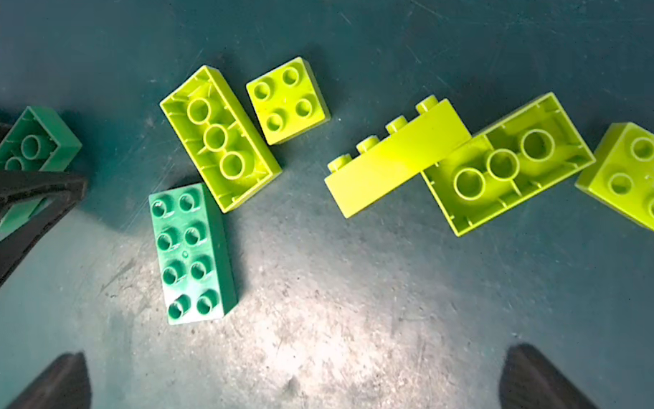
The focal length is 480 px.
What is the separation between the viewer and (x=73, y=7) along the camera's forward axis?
270mm

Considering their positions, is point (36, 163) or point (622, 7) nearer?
point (622, 7)

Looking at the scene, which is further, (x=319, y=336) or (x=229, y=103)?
(x=319, y=336)

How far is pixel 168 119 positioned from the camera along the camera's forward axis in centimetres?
24.7

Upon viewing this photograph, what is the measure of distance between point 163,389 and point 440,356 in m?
0.152

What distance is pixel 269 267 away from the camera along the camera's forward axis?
0.874 feet

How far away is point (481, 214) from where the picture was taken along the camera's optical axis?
23.4cm

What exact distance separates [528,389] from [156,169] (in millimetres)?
225

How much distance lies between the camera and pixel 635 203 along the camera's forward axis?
0.220 m

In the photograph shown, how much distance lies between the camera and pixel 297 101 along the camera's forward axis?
23.4 centimetres

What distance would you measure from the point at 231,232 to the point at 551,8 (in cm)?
19.3

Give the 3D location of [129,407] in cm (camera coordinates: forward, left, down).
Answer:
(28.6, 11.5, 10.6)

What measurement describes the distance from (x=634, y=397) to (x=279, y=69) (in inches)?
8.33

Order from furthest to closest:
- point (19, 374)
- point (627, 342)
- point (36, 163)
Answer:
point (19, 374) > point (36, 163) > point (627, 342)

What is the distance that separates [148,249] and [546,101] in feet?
0.713

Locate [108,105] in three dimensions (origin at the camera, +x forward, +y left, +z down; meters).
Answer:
(0.272, 0.132, -0.056)

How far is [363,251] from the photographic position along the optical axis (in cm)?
25.8

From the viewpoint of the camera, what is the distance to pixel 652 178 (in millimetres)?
218

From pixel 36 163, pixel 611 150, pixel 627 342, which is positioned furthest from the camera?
pixel 36 163

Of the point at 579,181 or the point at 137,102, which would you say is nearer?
the point at 579,181

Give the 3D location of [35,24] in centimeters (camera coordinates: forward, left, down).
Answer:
(27.4, 18.5, -10.5)

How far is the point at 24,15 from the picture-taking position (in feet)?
0.901

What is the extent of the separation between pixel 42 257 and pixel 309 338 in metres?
0.169
